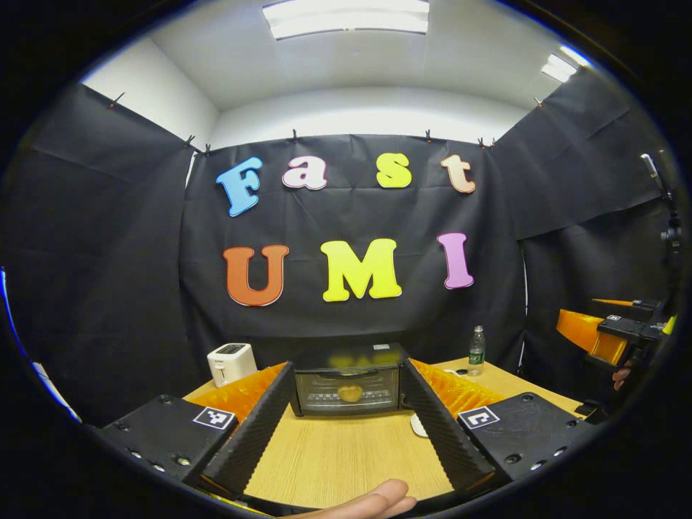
Operator: Need depth of the closed oven at (347, 388) from the camera. I need it in millimeters. A rough figure will do. Number only.
Robot: 483
Operator: Judging from the image, how far is the closed oven at (347, 388) from the spot at pixel (210, 142)? I need it in millimeters. A rough figure will do. Number only.
Robot: 1846
Operator: What depth would a depth sensor at the camera report for the spot at pixel (376, 360)? I need it in millimeters. A rough figure will do. Number only.
Robot: 542
Operator: If you measured straight from the spot at pixel (440, 138) to the spot at pixel (523, 204) with a ruler, what would you get? I need it in millimeters. A rough figure will do. Number only.
Robot: 646
